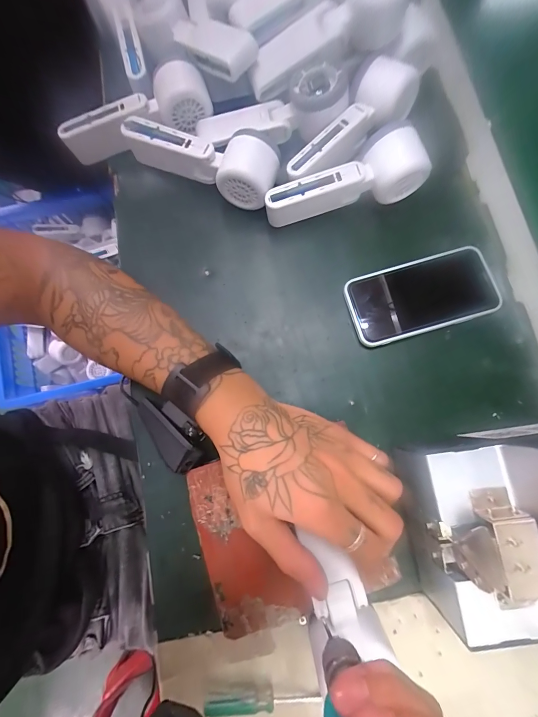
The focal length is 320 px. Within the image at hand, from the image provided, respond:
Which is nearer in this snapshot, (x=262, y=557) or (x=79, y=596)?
(x=262, y=557)

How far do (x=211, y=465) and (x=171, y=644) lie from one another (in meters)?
0.160

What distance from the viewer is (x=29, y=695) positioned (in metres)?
0.851

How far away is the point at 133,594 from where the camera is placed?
1.311 feet

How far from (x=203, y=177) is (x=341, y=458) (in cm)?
32.5

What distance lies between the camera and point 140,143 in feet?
1.137

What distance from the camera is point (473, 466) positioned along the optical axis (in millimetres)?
231

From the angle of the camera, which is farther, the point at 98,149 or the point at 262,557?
the point at 98,149

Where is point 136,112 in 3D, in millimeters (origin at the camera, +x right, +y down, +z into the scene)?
(-139, -258, 340)

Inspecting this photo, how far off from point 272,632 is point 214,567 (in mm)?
89

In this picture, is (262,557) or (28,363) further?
(28,363)

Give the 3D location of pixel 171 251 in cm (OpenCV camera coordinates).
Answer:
(-11.0, -12.1, 36.5)

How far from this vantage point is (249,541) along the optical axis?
262 mm

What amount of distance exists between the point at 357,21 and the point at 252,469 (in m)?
0.413

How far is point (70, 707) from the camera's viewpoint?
2.829 feet

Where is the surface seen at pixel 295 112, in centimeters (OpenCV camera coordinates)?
(2.8, -25.7, 33.9)

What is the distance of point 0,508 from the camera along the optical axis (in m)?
0.275

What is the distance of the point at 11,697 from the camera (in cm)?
84.2

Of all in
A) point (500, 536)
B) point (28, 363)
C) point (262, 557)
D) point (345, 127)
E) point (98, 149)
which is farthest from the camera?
point (28, 363)

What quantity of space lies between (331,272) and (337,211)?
0.073 metres

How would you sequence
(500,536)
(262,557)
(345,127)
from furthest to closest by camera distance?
(345,127), (262,557), (500,536)

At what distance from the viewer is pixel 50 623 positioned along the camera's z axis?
351 mm

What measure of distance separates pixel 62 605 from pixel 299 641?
0.262m
